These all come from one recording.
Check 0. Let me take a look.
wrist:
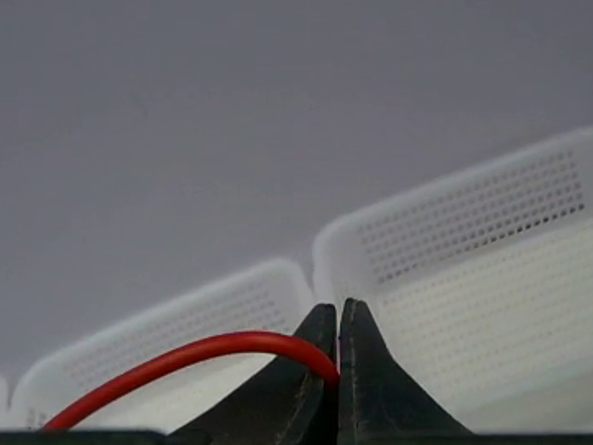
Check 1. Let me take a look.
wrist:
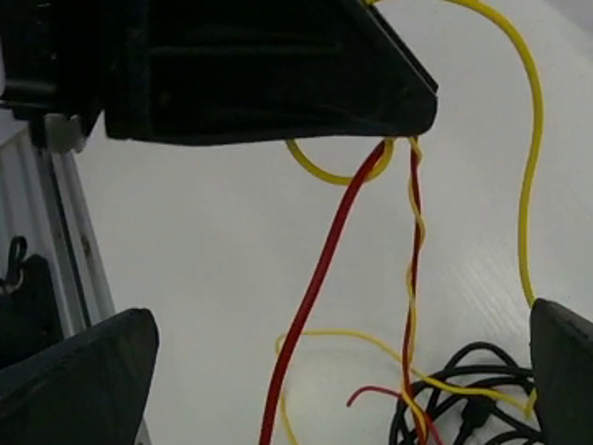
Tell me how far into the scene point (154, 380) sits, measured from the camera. 20 in.
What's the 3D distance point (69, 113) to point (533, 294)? 14 in.
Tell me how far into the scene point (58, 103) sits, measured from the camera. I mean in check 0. 22 in.
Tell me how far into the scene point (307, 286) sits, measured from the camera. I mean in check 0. 26 in.
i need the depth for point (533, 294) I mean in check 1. 16 in.
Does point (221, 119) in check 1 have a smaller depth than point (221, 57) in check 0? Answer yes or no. Yes.
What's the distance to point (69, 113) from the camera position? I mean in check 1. 6 in.
